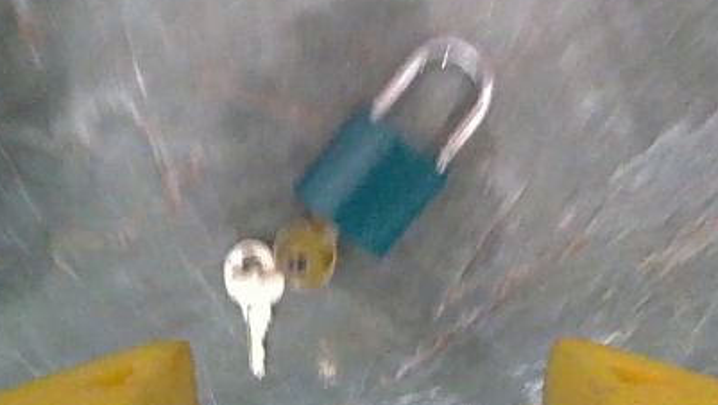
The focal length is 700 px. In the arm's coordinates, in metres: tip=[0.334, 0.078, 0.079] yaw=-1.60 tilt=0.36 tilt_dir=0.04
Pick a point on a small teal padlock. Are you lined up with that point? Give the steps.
Small teal padlock: at (378, 181)
Where the gripper would land: (377, 250)
Offset right in the picture ~ 0.001 m
Offset up in the picture ~ 0.015 m
Picture right, in the arm's axes = (cos(yaw), sin(yaw)) = (cos(-1.60), sin(-1.60)) = (-0.029, -1.000)
Picture up, in the arm's axes = (-sin(yaw), cos(yaw)) = (1.000, -0.029)
Move = offset right * picture right + offset up * picture up = 0.001 * (-0.029, -1.000) + 0.015 * (1.000, -0.029) = (0.015, -0.001) m
Target = tip + move = (0.334, 0.078) + (0.015, -0.001) = (0.349, 0.077) m
Distance to move = sqrt(0.015**2 + (-0.001)**2) = 0.015 m
Lined up (within 0.02 m)? 0.015 < 0.02, so yes
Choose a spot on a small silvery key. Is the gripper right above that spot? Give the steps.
Small silvery key: at (253, 294)
Where the gripper would land: (377, 250)
Offset right in the picture ~ -0.029 m
Offset up in the picture ~ -0.013 m
Picture right, in the arm's axes = (cos(yaw), sin(yaw)) = (cos(-1.60), sin(-1.60)) = (-0.029, -1.000)
Picture up, in the arm's axes = (-sin(yaw), cos(yaw)) = (1.000, -0.029)
Move = offset right * picture right + offset up * picture up = -0.029 * (-0.029, -1.000) + (-0.013) * (1.000, -0.029) = (-0.012, 0.029) m
Target = tip + move = (0.334, 0.078) + (-0.012, 0.029) = (0.322, 0.107) m
Distance to move = sqrt((-0.012)**2 + 0.029**2) = 0.031 m
Lined up (within 0.02 m)? 0.031 >= 0.02, so no
